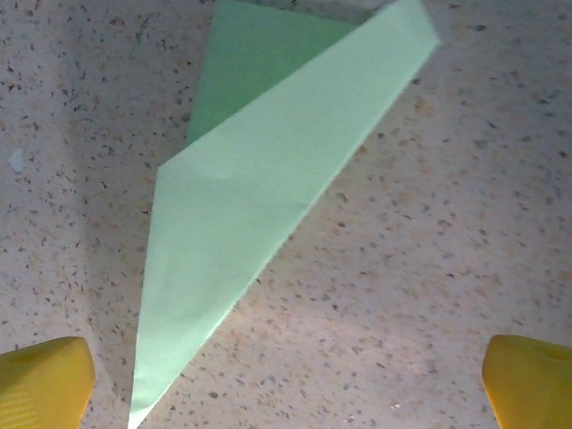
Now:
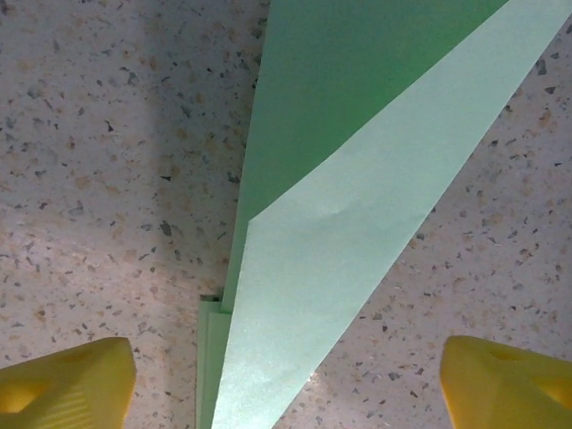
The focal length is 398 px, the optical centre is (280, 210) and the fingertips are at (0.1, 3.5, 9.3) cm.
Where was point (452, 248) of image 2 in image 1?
[372, 230]
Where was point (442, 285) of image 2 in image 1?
[375, 263]
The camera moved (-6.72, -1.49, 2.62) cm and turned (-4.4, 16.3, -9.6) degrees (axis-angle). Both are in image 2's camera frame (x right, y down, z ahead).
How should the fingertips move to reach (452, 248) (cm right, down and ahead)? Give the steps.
Same point in image 1: (372, 230)
Lens distortion: small
With the camera's turn undone = (372, 230) rotated by (4.4, -16.3, 9.6) degrees = (256, 205)
Disparity in x = 256 − 452 = -196 px
Pixels from centre = 256 − 280 = -24 px
Depth = (focal length × move right − pixels from centre × move ahead) ÷ disparity = (398 × (-6.72) − (-24) × 2.62) ÷ (-196) = (-2674.56 − (-62.88)) ÷ (-196) = -2611.68 ÷ (-196) = 13.3 cm
Right of the camera = (x − centre x) × depth ÷ focal length = (452 − 280) × 13.3 ÷ 398 = 5.7 cm
Down from the camera = (y − centre y) × depth ÷ focal length = (248 − 210) × 13.3 ÷ 398 = 1.3 cm
Offset = (right, down, depth) − fingertips = (5.7, 1.3, 13.3) − (0.1, 3.5, 9.3) = (5.6, -2.2, 4.0) cm
Would closing now pinch that exact spot? no
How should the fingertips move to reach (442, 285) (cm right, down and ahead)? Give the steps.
Same point in image 1: (375, 263)
Lens distortion: small
With the camera's turn undone = (375, 263) rotated by (4.4, -16.3, 9.6) degrees = (253, 236)
Disparity in x = 253 − 442 = -189 px
Pixels from centre = 253 − 280 = -27 px
Depth = (focal length × move right − pixels from centre × move ahead) ÷ disparity = (398 × (-6.72) − (-27) × 2.62) ÷ (-189) = (-2674.56 − (-70.74)) ÷ (-189) = -2603.82 ÷ (-189) = 13.8 cm
Right of the camera = (x − centre x) × depth ÷ focal length = (442 − 280) × 13.8 ÷ 398 = 5.6 cm
Down from the camera = (y − centre y) × depth ÷ focal length = (285 − 210) × 13.8 ÷ 398 = 2.6 cm
Offset = (right, down, depth) − fingertips = (5.6, 2.6, 13.8) − (0.1, 3.5, 9.3) = (5.5, -0.9, 4.5) cm
Would closing now pinch that exact spot? no
